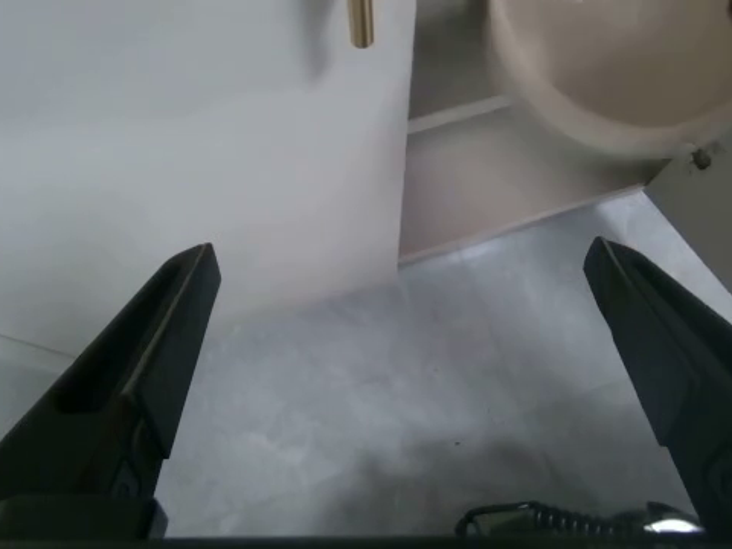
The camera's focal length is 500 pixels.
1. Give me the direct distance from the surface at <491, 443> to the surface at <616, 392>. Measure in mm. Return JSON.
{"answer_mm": 200}
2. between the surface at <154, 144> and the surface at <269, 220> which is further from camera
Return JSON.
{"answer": "surface at <269, 220>"}
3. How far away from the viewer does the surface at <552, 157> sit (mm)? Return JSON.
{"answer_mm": 701}
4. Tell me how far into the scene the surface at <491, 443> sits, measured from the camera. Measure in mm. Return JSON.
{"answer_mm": 699}
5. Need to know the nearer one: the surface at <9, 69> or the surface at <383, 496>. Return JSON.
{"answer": "surface at <9, 69>"}
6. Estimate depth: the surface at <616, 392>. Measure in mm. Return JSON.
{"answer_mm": 716}
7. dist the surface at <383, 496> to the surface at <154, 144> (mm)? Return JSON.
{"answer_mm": 577}
